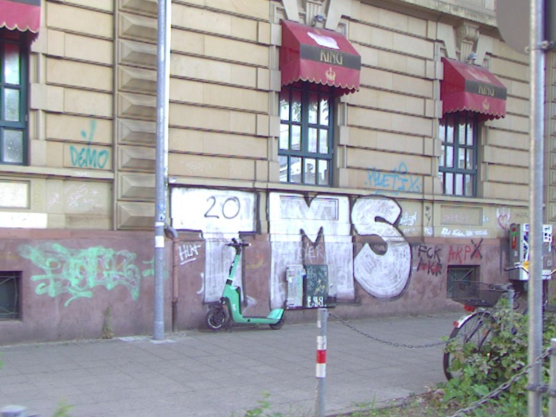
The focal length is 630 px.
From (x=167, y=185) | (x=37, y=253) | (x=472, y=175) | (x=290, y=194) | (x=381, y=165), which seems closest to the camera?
(x=37, y=253)

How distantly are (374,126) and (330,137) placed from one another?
94cm

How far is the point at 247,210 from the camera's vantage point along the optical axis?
915 cm

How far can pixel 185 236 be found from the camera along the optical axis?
840cm

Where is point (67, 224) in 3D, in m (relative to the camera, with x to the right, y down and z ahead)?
(-2.58, 0.18, 7.52)

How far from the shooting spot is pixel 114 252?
7.72 metres

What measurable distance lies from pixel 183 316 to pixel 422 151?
17.6 feet

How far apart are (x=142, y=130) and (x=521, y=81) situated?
560cm

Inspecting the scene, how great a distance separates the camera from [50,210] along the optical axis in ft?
24.2

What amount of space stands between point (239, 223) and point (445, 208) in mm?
4405

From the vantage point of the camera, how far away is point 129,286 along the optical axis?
7801 mm

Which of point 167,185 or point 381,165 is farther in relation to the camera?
point 381,165

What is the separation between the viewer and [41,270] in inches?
280

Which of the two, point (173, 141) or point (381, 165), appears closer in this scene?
point (173, 141)

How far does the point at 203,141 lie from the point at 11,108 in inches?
101

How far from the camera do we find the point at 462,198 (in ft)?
39.1

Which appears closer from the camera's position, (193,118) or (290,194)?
(193,118)

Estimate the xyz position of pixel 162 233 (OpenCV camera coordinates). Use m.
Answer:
(-1.52, 0.31, 8.14)

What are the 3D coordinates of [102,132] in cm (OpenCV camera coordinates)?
(-221, -93, 782)

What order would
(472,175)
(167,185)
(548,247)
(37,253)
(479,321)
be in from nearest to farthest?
(479,321), (37,253), (167,185), (472,175), (548,247)

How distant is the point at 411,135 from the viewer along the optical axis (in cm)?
1118

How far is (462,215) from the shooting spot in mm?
11941

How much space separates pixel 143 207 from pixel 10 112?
6.35 ft
